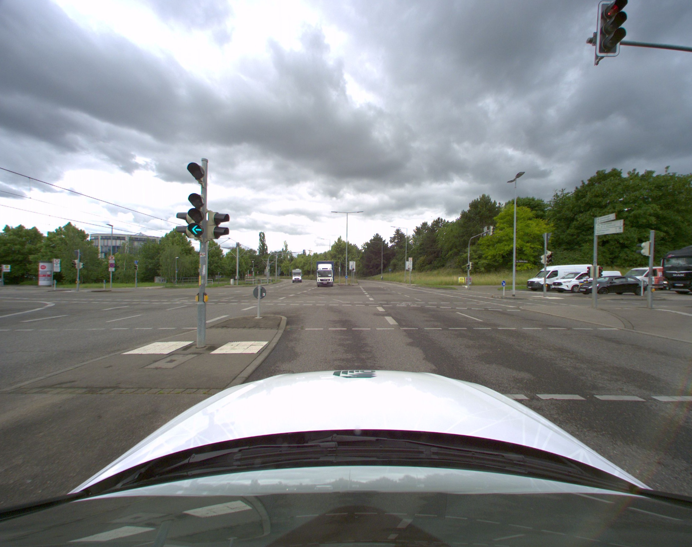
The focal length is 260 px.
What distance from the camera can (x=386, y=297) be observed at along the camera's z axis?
18.5 m

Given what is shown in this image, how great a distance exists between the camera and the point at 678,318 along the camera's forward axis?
330 inches

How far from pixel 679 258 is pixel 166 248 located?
65610 mm

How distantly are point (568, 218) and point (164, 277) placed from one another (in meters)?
74.7

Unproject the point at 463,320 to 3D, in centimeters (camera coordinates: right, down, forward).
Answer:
(376, 158, 863)

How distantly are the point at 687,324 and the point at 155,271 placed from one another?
6951 centimetres

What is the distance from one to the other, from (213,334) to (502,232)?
4750cm

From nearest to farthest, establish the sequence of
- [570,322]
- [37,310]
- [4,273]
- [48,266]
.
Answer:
[570,322], [37,310], [48,266], [4,273]

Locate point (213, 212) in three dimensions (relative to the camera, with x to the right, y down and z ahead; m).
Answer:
(-2.91, -1.25, 5.48)

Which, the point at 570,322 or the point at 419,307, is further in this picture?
the point at 419,307

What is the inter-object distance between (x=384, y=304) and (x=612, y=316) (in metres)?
8.59

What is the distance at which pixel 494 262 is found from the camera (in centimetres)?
4421

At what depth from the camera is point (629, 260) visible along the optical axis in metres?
38.4

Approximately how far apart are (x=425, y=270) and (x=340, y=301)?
5538 cm

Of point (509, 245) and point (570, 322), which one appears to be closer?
point (570, 322)

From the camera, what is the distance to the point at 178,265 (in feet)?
164

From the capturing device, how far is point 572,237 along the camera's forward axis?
1678 inches

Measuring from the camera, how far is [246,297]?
60.4 ft

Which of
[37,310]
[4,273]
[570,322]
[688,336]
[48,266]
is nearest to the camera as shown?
[688,336]

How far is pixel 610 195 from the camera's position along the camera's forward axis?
39456 millimetres

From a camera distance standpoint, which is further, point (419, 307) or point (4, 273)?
point (4, 273)

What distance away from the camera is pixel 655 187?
124 feet

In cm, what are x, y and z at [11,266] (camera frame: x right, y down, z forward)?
(-5363, -80, 4090)
